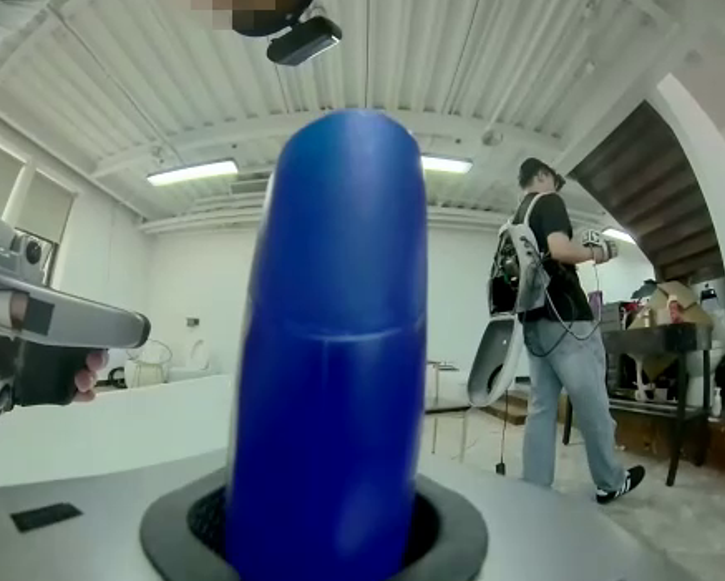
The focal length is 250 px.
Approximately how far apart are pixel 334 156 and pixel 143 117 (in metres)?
2.77

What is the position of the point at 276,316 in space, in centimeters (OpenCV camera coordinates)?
(-3.7, 1.1, 10.2)

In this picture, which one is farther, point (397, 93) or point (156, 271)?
point (156, 271)

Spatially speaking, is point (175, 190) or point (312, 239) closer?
point (312, 239)

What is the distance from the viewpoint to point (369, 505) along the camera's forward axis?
0.321 ft

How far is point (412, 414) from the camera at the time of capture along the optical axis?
10.8 centimetres

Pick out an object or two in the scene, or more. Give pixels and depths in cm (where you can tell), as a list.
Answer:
- tub (120,417)
- blue bottle (335,371): 10.1 cm

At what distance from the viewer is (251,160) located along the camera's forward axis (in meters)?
2.62

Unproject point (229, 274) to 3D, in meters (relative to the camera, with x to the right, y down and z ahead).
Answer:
(-1.902, -0.253, 3.304)

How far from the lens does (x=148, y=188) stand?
265.7 cm

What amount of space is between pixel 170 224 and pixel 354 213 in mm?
4160

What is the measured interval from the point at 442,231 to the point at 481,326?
57.69 inches

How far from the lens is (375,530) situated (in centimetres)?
9.7

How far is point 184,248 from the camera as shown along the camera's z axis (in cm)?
333.6

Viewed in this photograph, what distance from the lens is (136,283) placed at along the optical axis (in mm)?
2936

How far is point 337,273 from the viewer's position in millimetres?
106

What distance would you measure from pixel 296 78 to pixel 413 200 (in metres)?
2.41

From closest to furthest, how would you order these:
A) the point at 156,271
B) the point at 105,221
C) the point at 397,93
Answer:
the point at 397,93 → the point at 105,221 → the point at 156,271
